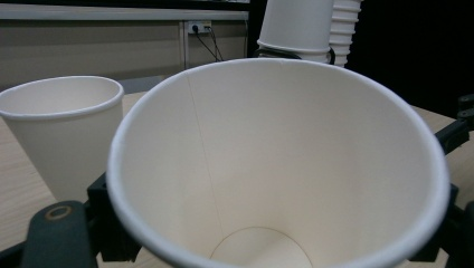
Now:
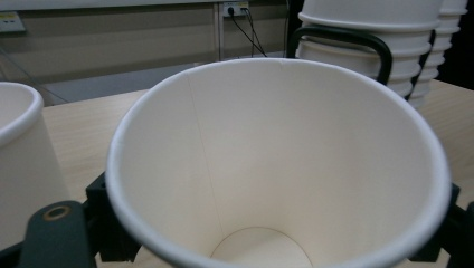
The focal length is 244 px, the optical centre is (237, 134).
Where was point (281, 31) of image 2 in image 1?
[241, 48]
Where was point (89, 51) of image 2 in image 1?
[54, 62]
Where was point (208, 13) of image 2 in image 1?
[174, 30]
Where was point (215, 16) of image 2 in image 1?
[180, 32]
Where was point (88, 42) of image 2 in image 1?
[53, 53]
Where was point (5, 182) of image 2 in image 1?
[114, 123]
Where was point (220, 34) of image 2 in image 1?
[186, 49]
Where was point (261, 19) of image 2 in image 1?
[222, 37]
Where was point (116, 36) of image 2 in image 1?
[83, 48]
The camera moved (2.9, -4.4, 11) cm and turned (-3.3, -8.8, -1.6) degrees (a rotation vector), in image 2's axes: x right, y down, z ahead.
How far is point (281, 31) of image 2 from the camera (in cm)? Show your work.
Same point in image 1: (241, 48)
Lens distortion: small
With the camera's turn undone = (241, 48) rotated by (3.3, 8.8, 1.6) degrees = (282, 31)
Shift in x = 282 - 281 = 1 px, too small to triangulate
Depth by eye ≈ 173.8 cm
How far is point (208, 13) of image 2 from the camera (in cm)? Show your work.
Same point in image 1: (174, 30)
Lens distortion: small
With the camera's turn undone = (174, 30) rotated by (3.3, 8.8, 1.6) degrees = (215, 15)
Shift in x = 215 - 208 = 7 px, too small to triangulate
Depth by eye ≈ 147.4 cm
